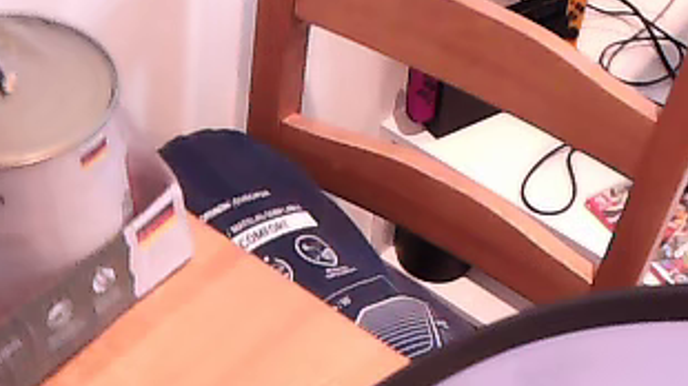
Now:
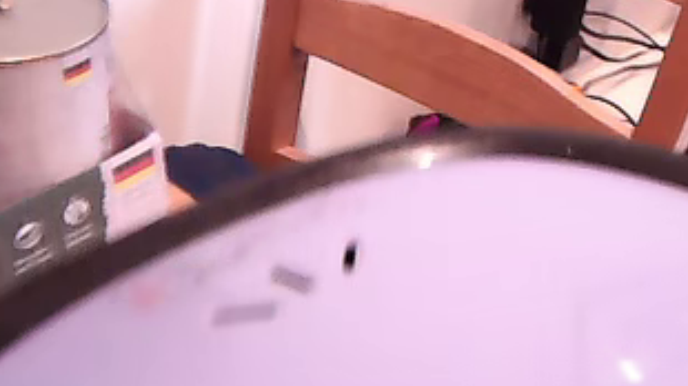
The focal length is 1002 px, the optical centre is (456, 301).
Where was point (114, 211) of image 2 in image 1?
[141, 269]
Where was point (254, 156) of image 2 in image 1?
[259, 130]
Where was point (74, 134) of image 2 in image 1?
[95, 211]
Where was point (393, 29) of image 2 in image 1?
[400, 0]
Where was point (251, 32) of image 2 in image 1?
out of view
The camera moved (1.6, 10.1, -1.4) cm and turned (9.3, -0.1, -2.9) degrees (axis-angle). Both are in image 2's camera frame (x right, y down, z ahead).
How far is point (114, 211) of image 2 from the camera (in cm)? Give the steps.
Same point in image 1: (141, 269)
Lens distortion: small
Without the rotation = (141, 269) rotated by (-9.3, 0.1, 2.9) degrees = (139, 416)
Disparity in y = 416 − 211 = 205 px
Pixels from centre = 416 − 301 = 115 px
Depth = (focal length × move down − pixels from centre × move ahead) ÷ disparity = (1002 × 10.1 − 115 × (-1.4)) ÷ 205 = (10120.2 − (-161)) ÷ 205 = 10281.2 ÷ 205 = 50.2 cm
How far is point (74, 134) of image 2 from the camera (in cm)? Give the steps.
Same point in image 1: (95, 211)
Lens distortion: small
Without the rotation = (95, 211) rotated by (-9.3, 0.1, 2.9) degrees = (99, 356)
Disparity in y = 356 − 134 = 222 px
Pixels from centre = 356 − 301 = 55 px
Depth = (focal length × move down − pixels from centre × move ahead) ÷ disparity = (1002 × 10.1 − 55 × (-1.4)) ÷ 222 = (10120.2 − (-77)) ÷ 222 = 10197.2 ÷ 222 = 45.9 cm
